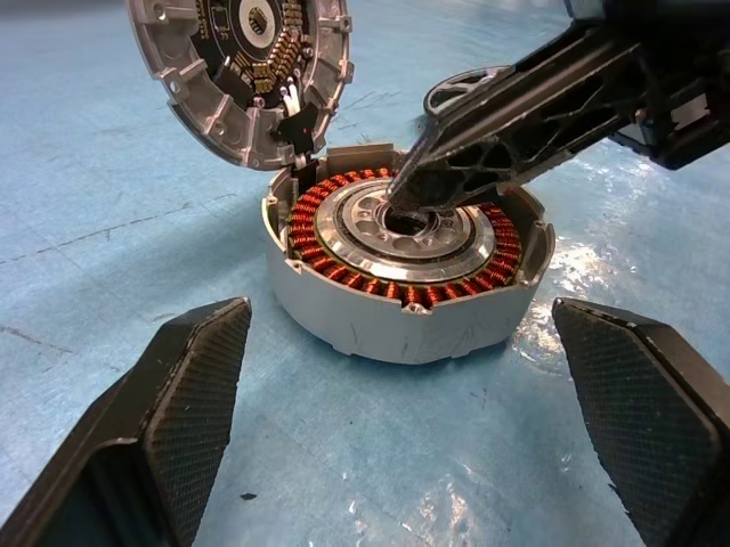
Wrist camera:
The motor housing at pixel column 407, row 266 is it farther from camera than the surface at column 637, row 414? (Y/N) Y
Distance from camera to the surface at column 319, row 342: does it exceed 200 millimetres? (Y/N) N
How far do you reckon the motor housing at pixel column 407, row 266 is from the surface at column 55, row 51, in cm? 32.9 centimetres
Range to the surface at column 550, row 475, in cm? 11.4 centimetres
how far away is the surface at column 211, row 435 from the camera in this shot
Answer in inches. 3.2 inches
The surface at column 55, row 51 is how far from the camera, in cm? 30.7 centimetres
